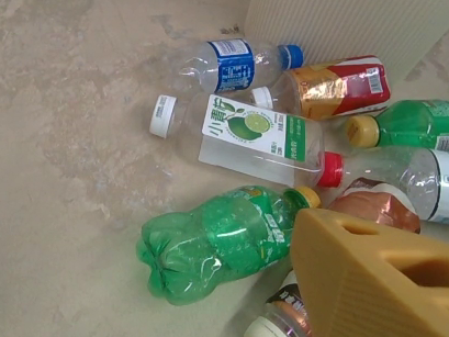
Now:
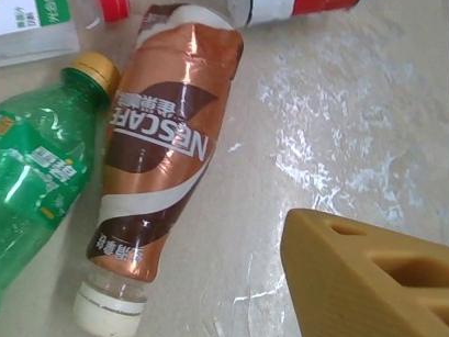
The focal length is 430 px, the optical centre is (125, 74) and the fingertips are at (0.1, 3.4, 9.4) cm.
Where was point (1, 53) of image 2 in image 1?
[250, 163]
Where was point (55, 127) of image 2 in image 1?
[280, 211]
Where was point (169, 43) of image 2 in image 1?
[370, 199]
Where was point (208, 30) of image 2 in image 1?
[399, 204]
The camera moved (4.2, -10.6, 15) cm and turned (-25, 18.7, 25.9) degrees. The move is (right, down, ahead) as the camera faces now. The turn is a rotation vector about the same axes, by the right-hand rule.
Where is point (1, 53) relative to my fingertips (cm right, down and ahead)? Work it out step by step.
Match in image 1: (250, 163)
Lens distortion: small
With the camera's turn undone = (250, 163) rotated by (25, -18.7, -25.9) degrees = (93, -54)
Shift in y = -54 - 53 = -107 px
Pixels from centre = -54 - 74 = -128 px
Depth = (focal length * move down - pixels from centre * move ahead) / shift = (430 * (-10.6) - (-128) * 15) / (-107) = (-4558 - (-1920)) / (-107) = -2638 / (-107) = 24.7 cm
Right of the camera = (x - centre x) * depth / focal length = (1 - 125) * 24.7 / 430 = -7.1 cm
Down from the camera = (y - centre y) * depth / focal length = (53 - 74) * 24.7 / 430 = -1.2 cm
Offset = (right, down, depth) - fingertips = (-7.1, -1.2, 24.7) - (0.1, 3.4, 9.4) = (-7.2, -4.6, 15.3) cm
Is that point where the fingertips would close? no
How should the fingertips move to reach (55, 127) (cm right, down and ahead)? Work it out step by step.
Match in image 1: (280, 211)
Lens distortion: small
With the camera's turn undone = (280, 211) rotated by (25, -18.7, -25.9) degrees = (134, -24)
Shift in y = -24 - 127 = -151 px
Pixels from centre = -24 - 74 = -98 px
Depth = (focal length * move down - pixels from centre * move ahead) / shift = (430 * (-10.6) - (-98) * 15) / (-151) = (-4558 - (-1470)) / (-151) = -3088 / (-151) = 20.5 cm
Right of the camera = (x - centre x) * depth / focal length = (55 - 125) * 20.5 / 430 = -3.3 cm
Down from the camera = (y - centre y) * depth / focal length = (127 - 74) * 20.5 / 430 = 2.5 cm
Offset = (right, down, depth) - fingertips = (-3.3, 2.5, 20.5) - (0.1, 3.4, 9.4) = (-3.4, -0.9, 11.1) cm
Is that point where the fingertips would close? no
